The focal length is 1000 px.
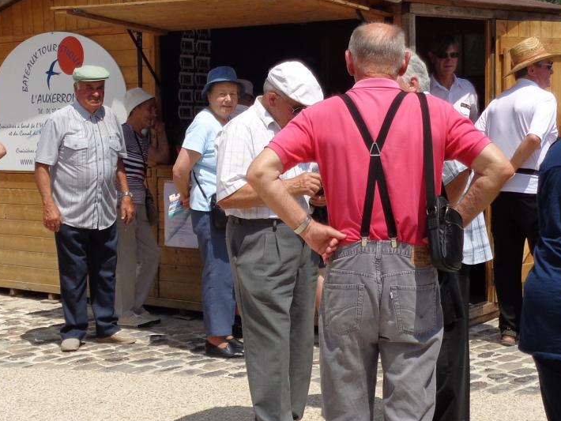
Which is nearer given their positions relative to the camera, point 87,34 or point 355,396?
point 355,396

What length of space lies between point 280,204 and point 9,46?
582cm

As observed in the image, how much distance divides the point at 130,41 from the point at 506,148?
10.4ft

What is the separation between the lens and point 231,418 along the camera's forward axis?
535cm

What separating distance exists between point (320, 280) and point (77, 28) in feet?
13.5

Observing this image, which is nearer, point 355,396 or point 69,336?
point 355,396

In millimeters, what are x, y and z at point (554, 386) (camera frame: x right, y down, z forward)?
(895, 576, 3337)

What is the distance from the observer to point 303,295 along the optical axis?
15.3 feet

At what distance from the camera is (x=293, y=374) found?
15.5 feet

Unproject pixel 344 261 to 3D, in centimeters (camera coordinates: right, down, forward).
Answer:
(22, 17, 339)

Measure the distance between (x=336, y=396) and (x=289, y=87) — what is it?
4.91ft

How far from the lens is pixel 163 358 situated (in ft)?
21.9

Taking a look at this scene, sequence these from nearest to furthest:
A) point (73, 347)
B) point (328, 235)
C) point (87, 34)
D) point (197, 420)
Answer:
point (328, 235) → point (197, 420) → point (73, 347) → point (87, 34)

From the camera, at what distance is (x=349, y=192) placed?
3369mm

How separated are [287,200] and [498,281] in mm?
3809

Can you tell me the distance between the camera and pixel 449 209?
11.0ft

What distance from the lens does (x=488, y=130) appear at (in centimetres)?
675

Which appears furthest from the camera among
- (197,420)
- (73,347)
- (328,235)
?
(73,347)

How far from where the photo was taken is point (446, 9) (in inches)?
274

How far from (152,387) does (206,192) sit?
5.02 feet

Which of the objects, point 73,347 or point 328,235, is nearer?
point 328,235

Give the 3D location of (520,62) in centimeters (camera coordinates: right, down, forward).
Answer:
(161, -100, 677)

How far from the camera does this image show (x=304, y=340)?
472 cm
